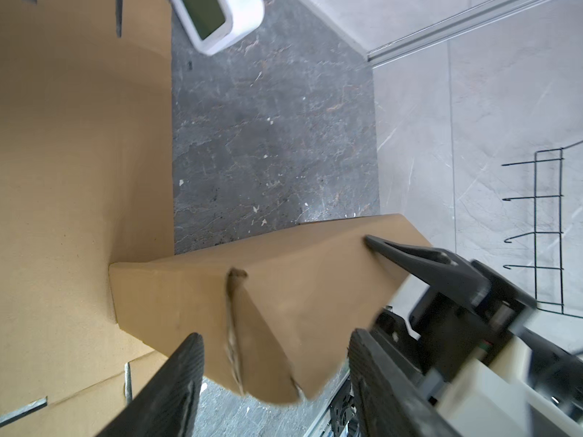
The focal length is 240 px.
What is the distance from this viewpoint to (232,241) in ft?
1.010

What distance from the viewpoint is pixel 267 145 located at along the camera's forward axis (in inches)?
14.05

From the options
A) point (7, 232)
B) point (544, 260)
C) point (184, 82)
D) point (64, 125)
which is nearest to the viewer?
point (7, 232)

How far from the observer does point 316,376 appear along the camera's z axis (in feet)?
0.337

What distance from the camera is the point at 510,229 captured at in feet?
2.090

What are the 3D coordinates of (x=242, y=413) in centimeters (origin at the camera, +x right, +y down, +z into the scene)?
(-6.5, 23.6, 32.7)

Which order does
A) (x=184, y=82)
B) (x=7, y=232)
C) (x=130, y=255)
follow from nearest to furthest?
(x=7, y=232)
(x=130, y=255)
(x=184, y=82)

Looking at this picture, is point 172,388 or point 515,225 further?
point 515,225

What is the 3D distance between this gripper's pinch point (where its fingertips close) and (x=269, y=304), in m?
0.017

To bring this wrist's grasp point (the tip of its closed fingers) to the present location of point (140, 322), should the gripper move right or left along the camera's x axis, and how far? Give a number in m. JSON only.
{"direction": "left", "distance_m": 0.104}

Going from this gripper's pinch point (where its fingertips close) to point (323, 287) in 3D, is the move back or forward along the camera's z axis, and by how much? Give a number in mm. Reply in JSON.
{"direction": "forward", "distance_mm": 42}

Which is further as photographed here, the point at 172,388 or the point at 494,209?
the point at 494,209

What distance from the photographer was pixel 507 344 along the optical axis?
0.166 meters

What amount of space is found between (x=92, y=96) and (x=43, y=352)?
0.611 ft

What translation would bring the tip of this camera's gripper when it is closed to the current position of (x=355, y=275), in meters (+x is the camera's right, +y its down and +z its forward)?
(0.048, -0.012, 0.070)

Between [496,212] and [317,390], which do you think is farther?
[496,212]

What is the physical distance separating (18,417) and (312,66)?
0.539 meters

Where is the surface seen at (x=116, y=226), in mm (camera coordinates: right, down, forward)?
(-153, 6, 205)

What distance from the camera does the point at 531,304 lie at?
161 millimetres

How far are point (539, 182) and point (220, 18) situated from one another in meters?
0.742

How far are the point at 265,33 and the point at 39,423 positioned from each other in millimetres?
453

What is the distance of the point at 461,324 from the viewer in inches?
7.03

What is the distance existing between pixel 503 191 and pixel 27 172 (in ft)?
2.790

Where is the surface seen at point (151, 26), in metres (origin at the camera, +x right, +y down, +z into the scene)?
(-0.137, -0.174, 0.222)

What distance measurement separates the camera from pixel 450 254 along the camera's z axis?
0.209 meters

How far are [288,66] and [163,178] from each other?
281 millimetres

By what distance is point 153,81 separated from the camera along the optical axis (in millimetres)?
225
